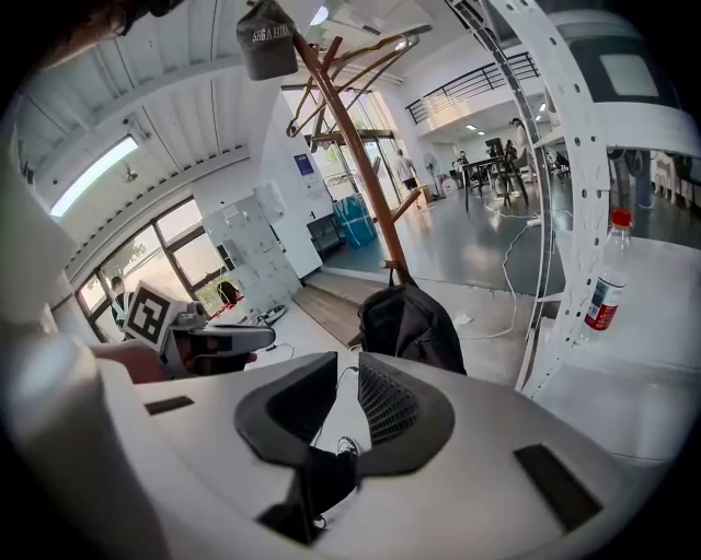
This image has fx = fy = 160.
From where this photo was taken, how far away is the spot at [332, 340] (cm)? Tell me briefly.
From where the picture was taken, the spot at [332, 340] is about 148.7 centimeters away.

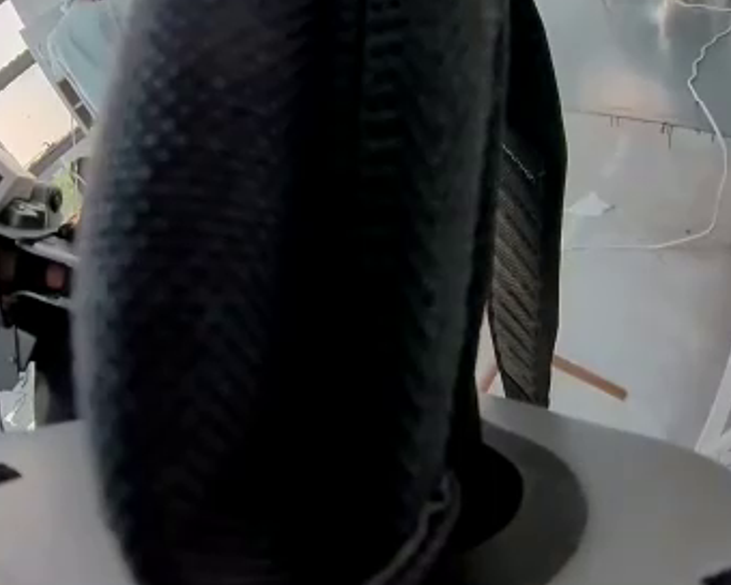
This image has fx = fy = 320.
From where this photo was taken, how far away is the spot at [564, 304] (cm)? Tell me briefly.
From where the picture was taken, the spot at [564, 304] is about 72.9 centimeters away.

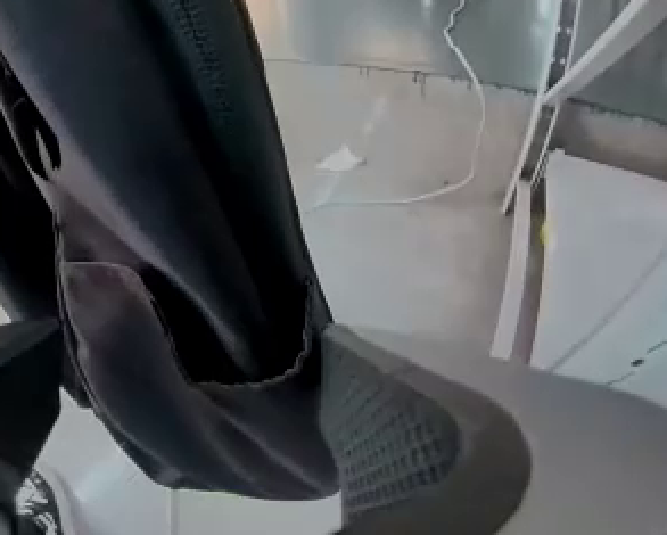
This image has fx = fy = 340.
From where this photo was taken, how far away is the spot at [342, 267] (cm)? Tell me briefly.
From where the picture was taken, the spot at [342, 267] is about 80.3 centimeters away.

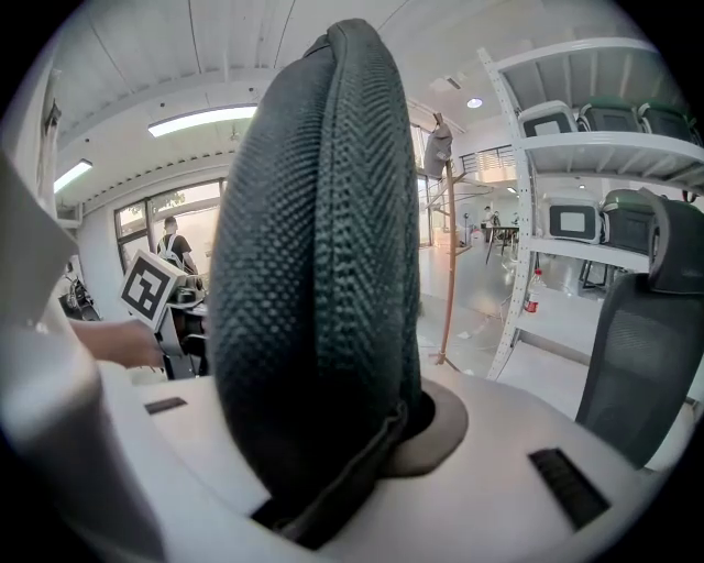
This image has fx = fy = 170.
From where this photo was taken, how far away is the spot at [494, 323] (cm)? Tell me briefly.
From where the picture was taken, the spot at [494, 323] is about 116.2 centimeters away.

